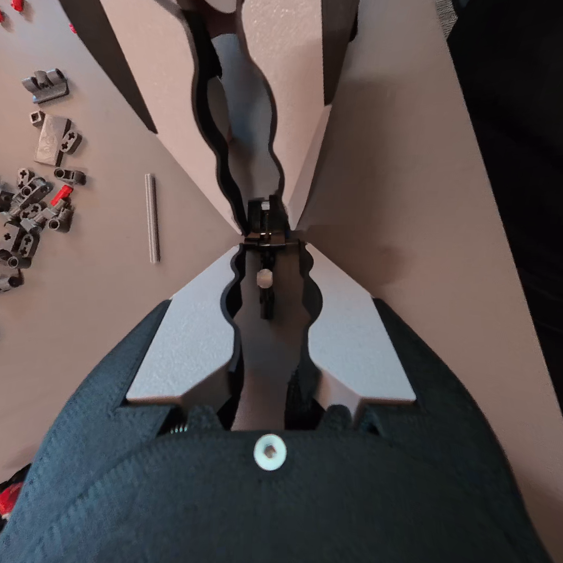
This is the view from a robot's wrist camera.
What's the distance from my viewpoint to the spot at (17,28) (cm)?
16.3 centimetres
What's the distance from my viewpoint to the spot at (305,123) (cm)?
9.9 centimetres
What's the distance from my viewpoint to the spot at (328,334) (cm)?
8.0 centimetres
